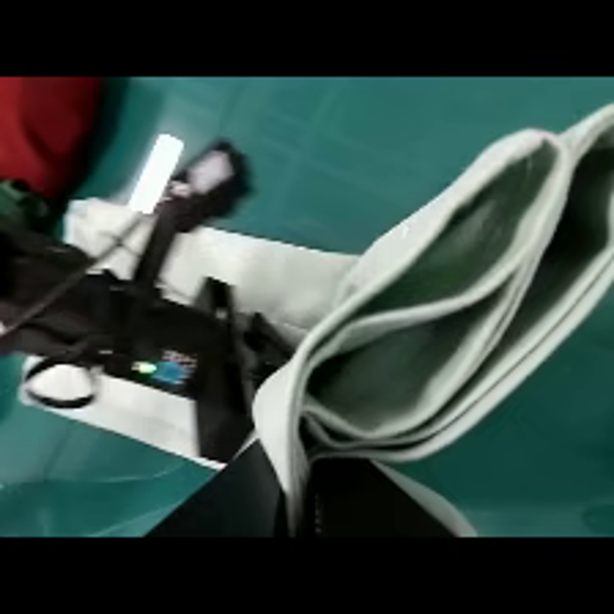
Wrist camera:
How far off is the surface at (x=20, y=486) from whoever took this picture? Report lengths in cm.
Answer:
64.3cm
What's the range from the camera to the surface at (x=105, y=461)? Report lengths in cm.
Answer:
58.1cm
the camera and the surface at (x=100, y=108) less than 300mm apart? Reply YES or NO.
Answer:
NO
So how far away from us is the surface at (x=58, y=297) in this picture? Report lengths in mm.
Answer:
344mm
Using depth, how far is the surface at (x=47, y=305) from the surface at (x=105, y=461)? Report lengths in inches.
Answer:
10.7in
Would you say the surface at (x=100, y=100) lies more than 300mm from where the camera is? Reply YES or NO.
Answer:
YES
